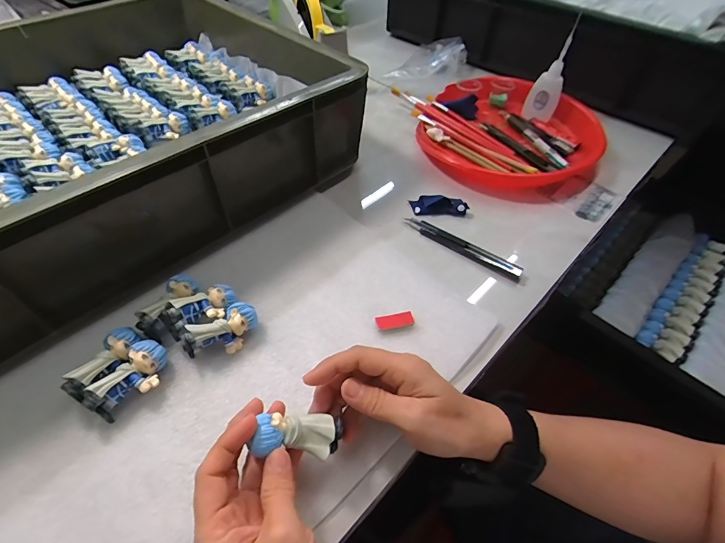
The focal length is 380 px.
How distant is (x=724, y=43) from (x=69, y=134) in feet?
2.600

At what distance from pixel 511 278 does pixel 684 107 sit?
518 mm

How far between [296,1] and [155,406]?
64.2cm

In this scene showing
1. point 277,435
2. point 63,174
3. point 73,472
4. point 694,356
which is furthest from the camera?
point 694,356

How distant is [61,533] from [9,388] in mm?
128

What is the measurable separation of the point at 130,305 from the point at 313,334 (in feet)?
0.592

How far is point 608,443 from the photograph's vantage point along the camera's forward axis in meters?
0.281

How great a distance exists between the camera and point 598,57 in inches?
23.19

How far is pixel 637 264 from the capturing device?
64.1 centimetres

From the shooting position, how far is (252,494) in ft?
0.789

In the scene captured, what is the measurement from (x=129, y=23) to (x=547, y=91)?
25.08 inches

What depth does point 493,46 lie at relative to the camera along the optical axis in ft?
2.152

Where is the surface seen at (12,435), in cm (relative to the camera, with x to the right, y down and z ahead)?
(-26.2, 12.2, 28.3)

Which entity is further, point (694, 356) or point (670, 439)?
point (694, 356)

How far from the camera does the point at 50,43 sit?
21.34 inches

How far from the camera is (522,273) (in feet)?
1.280

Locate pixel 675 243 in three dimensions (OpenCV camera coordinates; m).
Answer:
(0.553, -0.049, 0.667)

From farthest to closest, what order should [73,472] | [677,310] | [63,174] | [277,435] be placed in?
[677,310], [63,174], [73,472], [277,435]

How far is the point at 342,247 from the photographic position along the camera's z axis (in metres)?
0.412

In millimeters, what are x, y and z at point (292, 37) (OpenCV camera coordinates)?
(-88, -295, 477)

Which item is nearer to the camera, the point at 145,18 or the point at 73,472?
the point at 73,472

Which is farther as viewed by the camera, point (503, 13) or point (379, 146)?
point (503, 13)

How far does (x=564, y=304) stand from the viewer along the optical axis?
1.809ft
